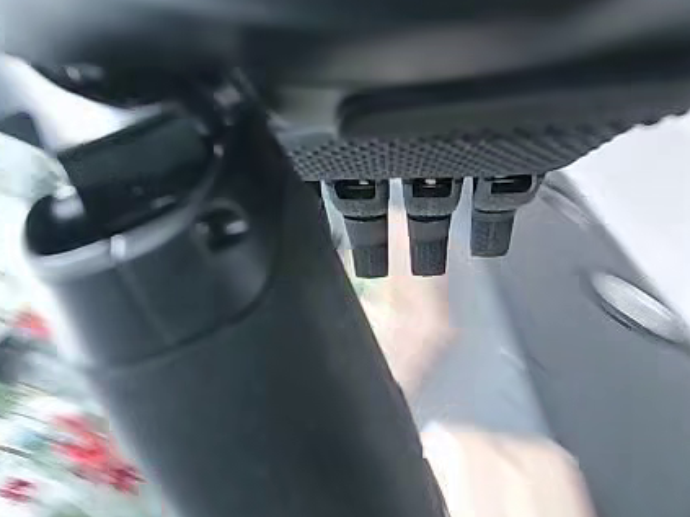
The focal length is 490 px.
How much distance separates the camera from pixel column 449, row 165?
81 mm.
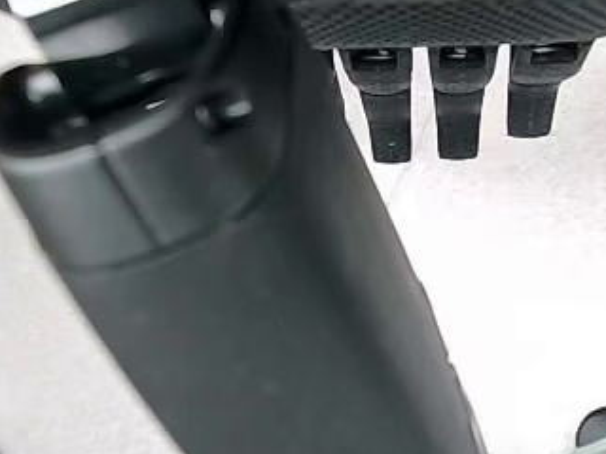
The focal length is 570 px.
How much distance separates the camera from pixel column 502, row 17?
87 mm.
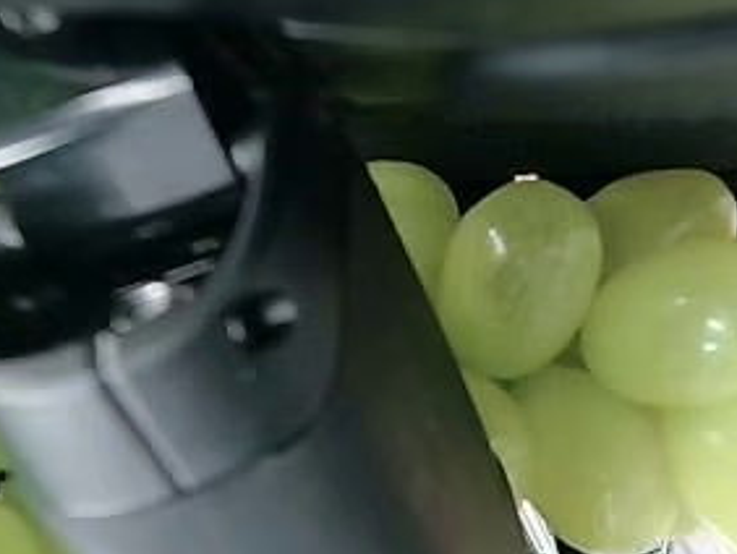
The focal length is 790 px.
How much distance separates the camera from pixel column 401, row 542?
55 mm.
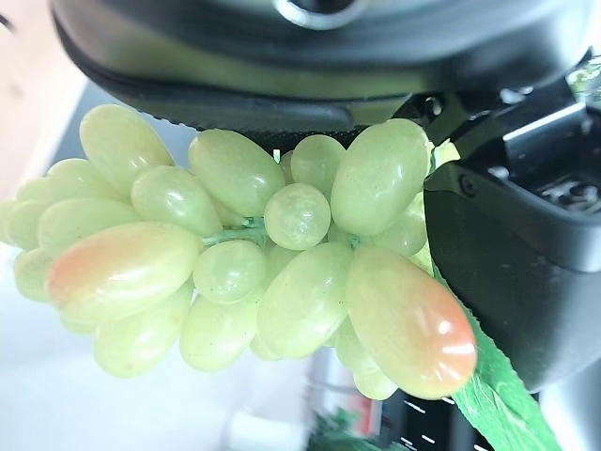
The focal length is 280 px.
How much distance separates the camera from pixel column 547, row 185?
54 mm.
